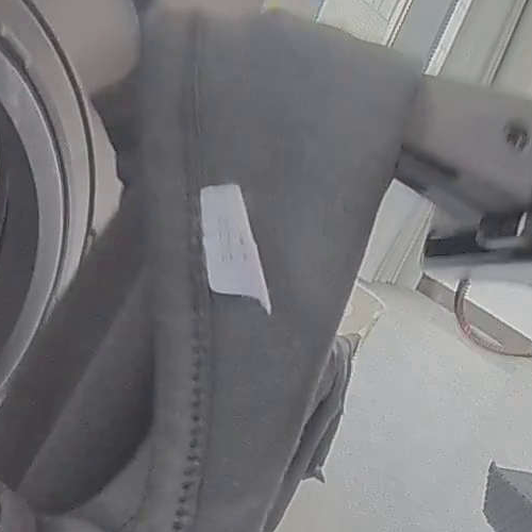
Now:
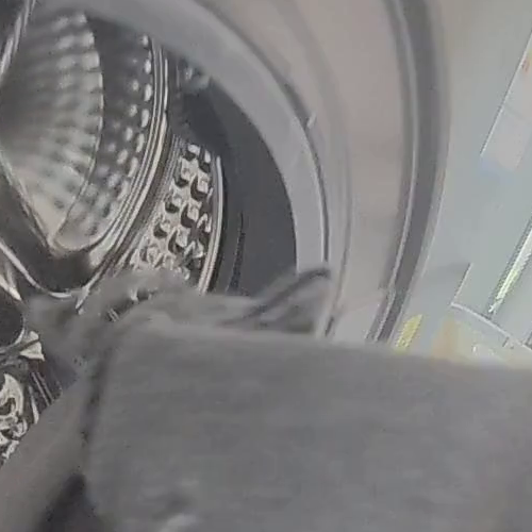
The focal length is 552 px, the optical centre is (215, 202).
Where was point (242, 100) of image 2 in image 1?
out of view
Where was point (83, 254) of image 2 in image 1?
out of view
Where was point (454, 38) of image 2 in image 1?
out of view
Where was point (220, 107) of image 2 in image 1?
out of view
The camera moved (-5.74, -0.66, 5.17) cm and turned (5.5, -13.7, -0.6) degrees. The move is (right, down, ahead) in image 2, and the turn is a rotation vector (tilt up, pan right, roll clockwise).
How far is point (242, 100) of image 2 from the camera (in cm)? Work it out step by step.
Match in image 1: out of view, so can't triangulate
Estimated depth ~ 18.0 cm
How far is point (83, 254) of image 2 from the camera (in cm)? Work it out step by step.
Match in image 1: out of view, so can't triangulate
Estimated depth ~ 55.2 cm
